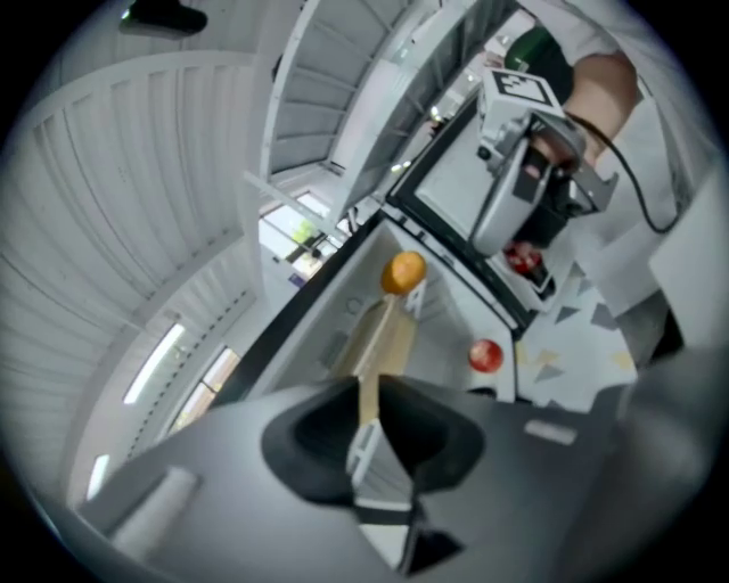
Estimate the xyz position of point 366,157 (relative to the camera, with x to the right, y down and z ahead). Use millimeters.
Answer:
(0, -439, 481)

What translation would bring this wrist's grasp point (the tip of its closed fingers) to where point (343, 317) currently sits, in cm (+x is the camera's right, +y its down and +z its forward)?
(-6.2, 0.9, 29.4)

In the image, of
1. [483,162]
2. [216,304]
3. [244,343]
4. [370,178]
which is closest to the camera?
[483,162]

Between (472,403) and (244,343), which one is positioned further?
(244,343)

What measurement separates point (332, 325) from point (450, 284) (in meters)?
0.27

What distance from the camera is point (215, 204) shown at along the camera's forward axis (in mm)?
1392

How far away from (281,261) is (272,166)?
3.69 metres

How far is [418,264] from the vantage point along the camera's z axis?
0.27 meters

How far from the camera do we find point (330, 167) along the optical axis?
1054 mm

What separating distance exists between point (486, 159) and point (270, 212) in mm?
4977

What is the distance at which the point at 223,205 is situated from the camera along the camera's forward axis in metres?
1.51

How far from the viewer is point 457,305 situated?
0.37 metres

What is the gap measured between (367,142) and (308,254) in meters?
4.14

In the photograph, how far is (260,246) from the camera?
2.45 meters

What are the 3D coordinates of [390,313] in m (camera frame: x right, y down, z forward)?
(0.028, 0.026, 0.196)

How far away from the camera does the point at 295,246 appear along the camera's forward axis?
4139mm

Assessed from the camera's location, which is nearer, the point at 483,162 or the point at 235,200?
the point at 483,162

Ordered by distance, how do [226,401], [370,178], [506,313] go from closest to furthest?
1. [226,401]
2. [506,313]
3. [370,178]

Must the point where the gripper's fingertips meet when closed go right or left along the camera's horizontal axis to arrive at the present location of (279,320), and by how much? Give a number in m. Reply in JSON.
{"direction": "left", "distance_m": 0.086}

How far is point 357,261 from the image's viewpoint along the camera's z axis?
0.747ft

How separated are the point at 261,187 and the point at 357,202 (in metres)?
0.50

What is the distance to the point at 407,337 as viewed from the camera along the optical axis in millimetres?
203

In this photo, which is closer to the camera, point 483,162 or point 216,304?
point 483,162

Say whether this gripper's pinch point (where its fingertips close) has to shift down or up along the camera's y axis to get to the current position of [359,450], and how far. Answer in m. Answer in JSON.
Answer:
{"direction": "down", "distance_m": 0.108}

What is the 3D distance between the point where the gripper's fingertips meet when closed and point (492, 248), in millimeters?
129

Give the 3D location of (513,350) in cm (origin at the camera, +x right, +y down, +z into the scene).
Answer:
(35.1, 14.1, 32.5)

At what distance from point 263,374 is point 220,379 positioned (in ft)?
12.48
